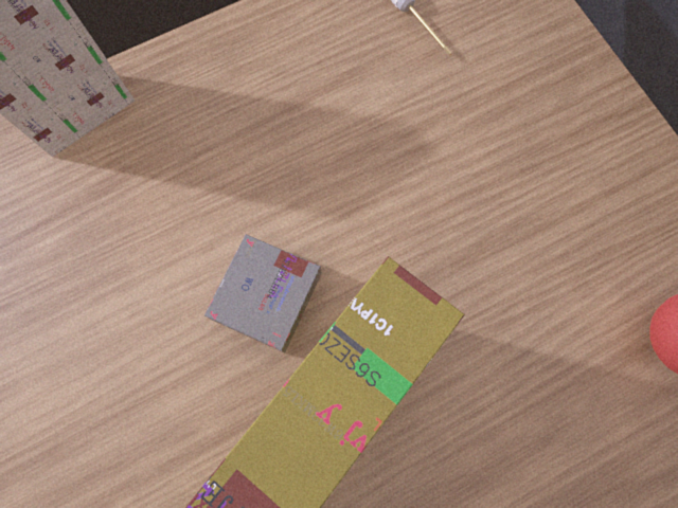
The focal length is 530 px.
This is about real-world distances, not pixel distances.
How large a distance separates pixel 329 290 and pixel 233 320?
0.091 metres

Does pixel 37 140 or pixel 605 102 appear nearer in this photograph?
pixel 37 140

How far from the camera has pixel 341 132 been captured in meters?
0.527

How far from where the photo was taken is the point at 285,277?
459mm

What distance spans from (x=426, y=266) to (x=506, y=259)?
0.075 metres

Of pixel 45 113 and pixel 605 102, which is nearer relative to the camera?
pixel 45 113

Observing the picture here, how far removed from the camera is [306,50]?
0.550 meters

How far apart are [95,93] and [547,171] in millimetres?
432

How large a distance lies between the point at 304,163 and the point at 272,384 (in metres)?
0.210

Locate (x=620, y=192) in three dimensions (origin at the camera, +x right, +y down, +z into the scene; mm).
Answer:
(270, -59, 511)

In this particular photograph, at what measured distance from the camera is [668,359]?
0.435 m

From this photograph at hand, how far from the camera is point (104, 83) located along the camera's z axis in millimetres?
488

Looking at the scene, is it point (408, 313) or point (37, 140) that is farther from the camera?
point (37, 140)

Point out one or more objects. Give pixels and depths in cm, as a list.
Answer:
- box (264,293): 45.5 cm

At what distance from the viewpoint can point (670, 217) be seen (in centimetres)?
50.5

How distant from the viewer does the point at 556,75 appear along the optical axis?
0.544 meters

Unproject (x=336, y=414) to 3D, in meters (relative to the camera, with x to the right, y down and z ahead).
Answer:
(-0.001, 0.085, 0.281)

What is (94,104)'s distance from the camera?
0.501 metres
